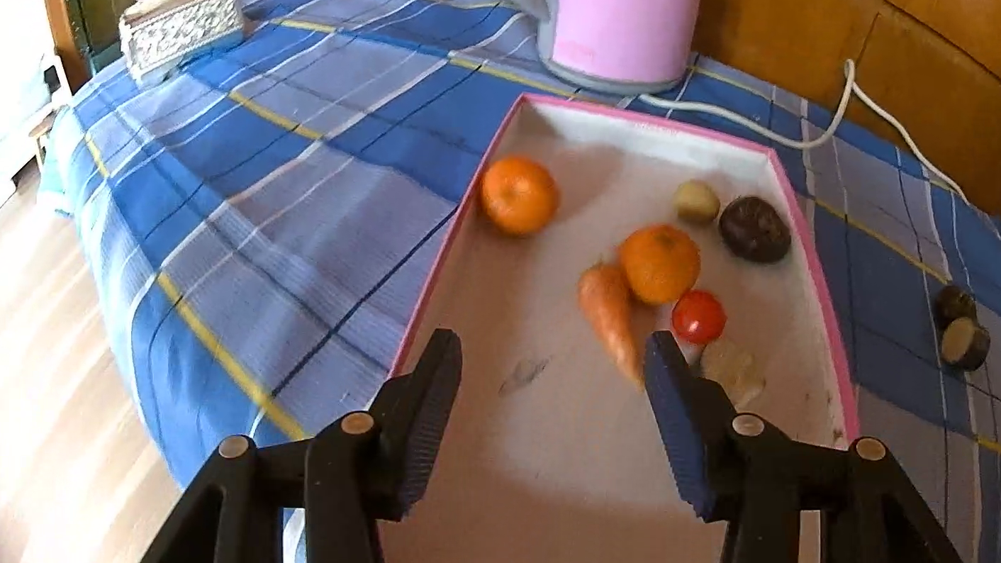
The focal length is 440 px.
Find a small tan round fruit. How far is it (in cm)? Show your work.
Position in the image: (697, 205)
Opposite edges: (691, 223), (702, 181)
Apparent span = sqrt((702 - 691)**2 + (223 - 181)**2) = 43 px
Actual span ~ 2.6 cm
Distance from the camera = focal length * actual span / apparent span = 440 * 2.6 / 43 = 26.6 cm
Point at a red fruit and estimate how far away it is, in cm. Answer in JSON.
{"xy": [697, 313], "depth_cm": 18.5}
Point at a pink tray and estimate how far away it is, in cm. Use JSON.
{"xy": [551, 531], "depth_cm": 13.1}
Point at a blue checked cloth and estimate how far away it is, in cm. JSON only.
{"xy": [264, 205], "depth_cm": 23.3}
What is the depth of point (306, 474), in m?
0.06
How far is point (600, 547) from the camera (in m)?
0.13
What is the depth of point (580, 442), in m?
0.16
